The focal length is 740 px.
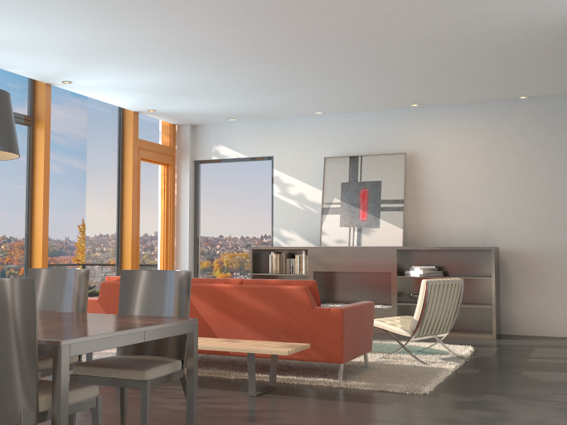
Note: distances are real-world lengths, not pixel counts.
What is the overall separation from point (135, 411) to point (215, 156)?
7.21m

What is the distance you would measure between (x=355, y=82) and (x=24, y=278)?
6696 mm

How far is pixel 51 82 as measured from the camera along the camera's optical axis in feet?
29.0

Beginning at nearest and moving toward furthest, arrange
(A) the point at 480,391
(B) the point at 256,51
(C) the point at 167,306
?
(C) the point at 167,306 < (A) the point at 480,391 < (B) the point at 256,51

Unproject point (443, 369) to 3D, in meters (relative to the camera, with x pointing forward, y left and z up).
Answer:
(6.65, -1.42, -1.40)

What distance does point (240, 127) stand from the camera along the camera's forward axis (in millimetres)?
11629

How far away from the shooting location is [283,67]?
824cm

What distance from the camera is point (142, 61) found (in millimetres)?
7920

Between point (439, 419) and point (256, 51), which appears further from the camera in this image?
point (256, 51)

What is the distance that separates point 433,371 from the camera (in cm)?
653

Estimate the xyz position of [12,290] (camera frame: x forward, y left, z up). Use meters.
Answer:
(2.82, 1.06, -0.31)

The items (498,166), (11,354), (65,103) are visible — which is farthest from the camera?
(498,166)

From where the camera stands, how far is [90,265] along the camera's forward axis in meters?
9.97

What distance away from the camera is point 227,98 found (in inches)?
387

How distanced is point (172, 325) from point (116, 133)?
24.0 feet

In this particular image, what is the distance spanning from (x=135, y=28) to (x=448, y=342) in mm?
5222

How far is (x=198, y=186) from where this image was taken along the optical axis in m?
11.9

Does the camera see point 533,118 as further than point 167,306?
Yes

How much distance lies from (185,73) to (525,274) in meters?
5.20

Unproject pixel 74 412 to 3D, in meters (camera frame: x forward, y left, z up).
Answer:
(3.09, 0.89, -0.85)

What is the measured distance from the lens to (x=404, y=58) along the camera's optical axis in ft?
26.0

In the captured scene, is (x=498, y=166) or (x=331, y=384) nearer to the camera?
(x=331, y=384)

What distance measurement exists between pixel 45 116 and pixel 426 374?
545 centimetres
